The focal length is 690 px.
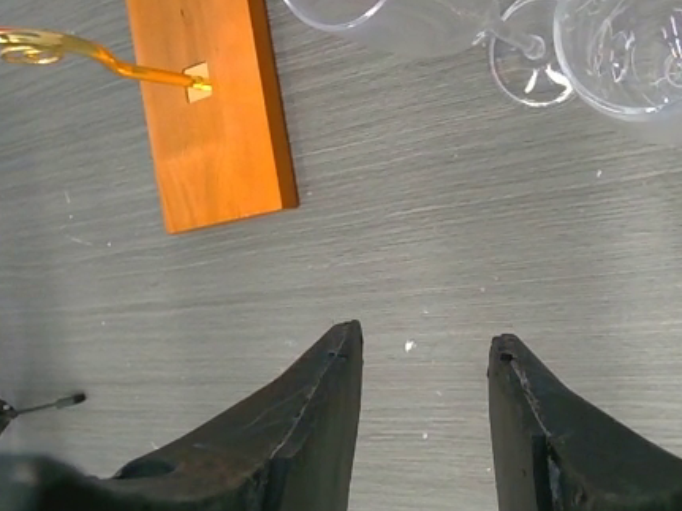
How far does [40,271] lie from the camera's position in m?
0.697

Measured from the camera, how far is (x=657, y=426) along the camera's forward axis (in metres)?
0.375

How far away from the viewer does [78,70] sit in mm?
636

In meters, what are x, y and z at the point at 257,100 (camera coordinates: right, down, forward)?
(-0.057, -0.110, 0.497)

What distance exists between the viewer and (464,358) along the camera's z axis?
444 millimetres

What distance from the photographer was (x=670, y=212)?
0.361m

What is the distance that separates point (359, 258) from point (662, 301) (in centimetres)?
20.5

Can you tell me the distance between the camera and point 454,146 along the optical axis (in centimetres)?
43.4

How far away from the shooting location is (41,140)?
675 mm

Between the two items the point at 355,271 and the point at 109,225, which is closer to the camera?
the point at 355,271

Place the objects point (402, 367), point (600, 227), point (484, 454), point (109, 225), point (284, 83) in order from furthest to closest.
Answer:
point (109, 225) → point (284, 83) → point (402, 367) → point (484, 454) → point (600, 227)

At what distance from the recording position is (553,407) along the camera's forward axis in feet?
0.300

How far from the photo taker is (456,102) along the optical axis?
43.0cm

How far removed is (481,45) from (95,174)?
375 millimetres

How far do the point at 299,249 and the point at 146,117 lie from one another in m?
0.167

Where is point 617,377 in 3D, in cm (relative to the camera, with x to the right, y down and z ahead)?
(16.4, 7.2, 38.6)

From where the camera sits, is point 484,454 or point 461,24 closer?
point 461,24

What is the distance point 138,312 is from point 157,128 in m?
0.165

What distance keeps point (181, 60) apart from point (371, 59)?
0.158m

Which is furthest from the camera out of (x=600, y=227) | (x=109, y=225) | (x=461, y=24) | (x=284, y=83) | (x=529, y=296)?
(x=109, y=225)

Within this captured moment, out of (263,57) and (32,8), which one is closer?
(263,57)

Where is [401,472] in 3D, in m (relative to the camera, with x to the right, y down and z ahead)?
(0.044, 0.153, 0.480)

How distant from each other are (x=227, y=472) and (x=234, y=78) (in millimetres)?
466
